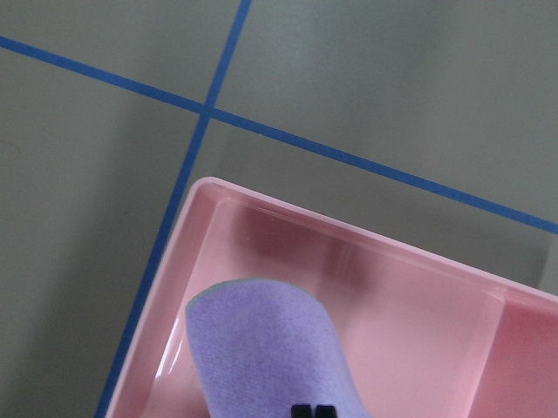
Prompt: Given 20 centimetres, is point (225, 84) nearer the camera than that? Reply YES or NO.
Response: NO

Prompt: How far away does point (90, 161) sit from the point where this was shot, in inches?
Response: 15.3

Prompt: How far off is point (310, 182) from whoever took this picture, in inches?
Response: 15.6

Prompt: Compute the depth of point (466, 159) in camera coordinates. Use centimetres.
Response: 40.5

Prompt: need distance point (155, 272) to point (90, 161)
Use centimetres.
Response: 12.4

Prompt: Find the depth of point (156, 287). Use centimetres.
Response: 28.5

